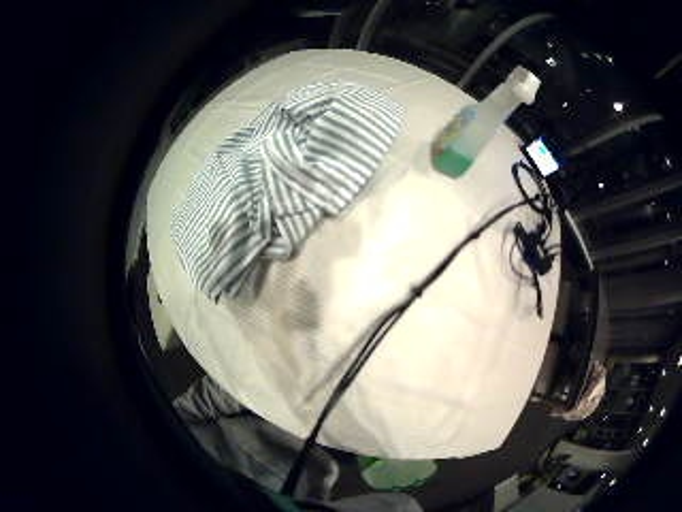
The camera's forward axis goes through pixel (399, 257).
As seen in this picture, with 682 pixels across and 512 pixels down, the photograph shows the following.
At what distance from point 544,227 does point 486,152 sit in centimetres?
21.0

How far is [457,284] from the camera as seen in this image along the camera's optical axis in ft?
0.74

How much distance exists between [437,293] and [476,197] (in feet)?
0.57

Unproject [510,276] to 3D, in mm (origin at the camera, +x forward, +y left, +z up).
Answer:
(254, -185, -30)

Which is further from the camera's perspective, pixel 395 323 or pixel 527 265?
pixel 527 265

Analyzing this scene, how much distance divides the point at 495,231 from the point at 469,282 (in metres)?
0.11

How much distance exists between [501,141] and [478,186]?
252mm

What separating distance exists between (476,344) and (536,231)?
0.859 ft

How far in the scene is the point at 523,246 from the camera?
27.0cm

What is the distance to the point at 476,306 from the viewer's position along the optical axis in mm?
225

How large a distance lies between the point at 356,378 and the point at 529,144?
2.301 feet

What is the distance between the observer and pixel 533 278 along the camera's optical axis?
0.27 metres

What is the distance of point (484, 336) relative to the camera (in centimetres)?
21.9

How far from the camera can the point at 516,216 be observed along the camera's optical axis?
0.29 meters

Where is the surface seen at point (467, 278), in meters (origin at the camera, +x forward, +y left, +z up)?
(0.231, -0.095, -0.028)

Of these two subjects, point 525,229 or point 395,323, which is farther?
point 525,229

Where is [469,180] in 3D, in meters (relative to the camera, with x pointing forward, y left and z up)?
(0.270, -0.122, 0.136)

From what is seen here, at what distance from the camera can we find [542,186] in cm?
35.2

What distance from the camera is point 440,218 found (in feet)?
0.76

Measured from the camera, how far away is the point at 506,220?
0.911 feet
